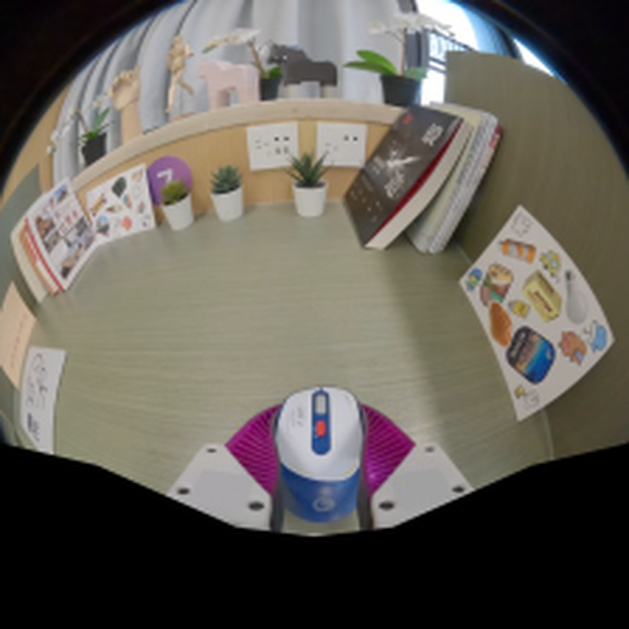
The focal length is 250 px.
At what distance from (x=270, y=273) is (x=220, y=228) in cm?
16.5

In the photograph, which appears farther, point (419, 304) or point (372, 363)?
point (419, 304)

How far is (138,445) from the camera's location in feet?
0.53

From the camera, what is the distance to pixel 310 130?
0.33m

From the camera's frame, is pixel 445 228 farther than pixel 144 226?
No

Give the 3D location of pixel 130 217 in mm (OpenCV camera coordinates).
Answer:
(-400, -208, 386)

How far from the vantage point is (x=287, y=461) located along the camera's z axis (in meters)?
0.11

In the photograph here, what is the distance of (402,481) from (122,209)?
24.22 inches

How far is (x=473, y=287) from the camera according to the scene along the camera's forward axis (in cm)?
27.5

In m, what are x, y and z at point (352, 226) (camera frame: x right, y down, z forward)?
(0.062, -0.144, 0.384)

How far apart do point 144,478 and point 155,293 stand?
0.24m

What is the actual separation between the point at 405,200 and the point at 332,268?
0.13m

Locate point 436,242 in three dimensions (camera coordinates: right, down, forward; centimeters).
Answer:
(18.2, -10.6, 32.6)

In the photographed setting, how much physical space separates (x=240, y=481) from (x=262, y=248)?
316mm

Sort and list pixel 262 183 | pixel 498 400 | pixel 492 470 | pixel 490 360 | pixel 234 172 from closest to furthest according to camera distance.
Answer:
1. pixel 492 470
2. pixel 498 400
3. pixel 490 360
4. pixel 234 172
5. pixel 262 183

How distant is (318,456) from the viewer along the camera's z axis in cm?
10.7

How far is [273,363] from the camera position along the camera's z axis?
0.23 metres

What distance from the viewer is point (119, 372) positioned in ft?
0.69

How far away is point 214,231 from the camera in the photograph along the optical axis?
14.97 inches

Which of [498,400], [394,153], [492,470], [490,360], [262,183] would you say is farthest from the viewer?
[262,183]

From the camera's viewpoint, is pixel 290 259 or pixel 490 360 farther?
pixel 290 259

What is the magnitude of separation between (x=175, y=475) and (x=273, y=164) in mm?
467

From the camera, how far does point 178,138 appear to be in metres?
0.30
